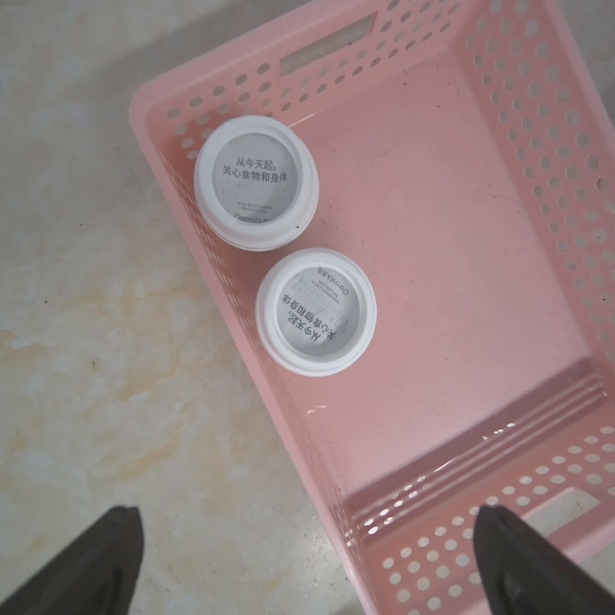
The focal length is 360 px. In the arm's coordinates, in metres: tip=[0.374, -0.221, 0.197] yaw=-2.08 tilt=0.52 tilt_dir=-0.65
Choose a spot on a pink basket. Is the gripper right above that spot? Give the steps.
Pink basket: at (551, 239)
Spot straight below the gripper: (281, 417)
Offset right in the image: about 0.207 m
Offset up in the image: about 0.109 m
Image right, in the arm's axes = (cos(yaw), sin(yaw)) = (cos(-2.08), sin(-2.08)) = (-0.487, -0.873)
Image up, in the arm's axes = (-sin(yaw), cos(yaw)) = (0.873, -0.487)
Move = offset right * image right + offset up * image up = 0.207 * (-0.487, -0.873) + 0.109 * (0.873, -0.487) = (-0.006, -0.234) m
Target = tip + move = (0.374, -0.221) + (-0.006, -0.234) = (0.368, -0.455) m
Length of the move = sqrt((-0.006)^2 + (-0.234)^2) = 0.234 m
Lined up (within 0.02 m)? 0.234 >= 0.02, so no
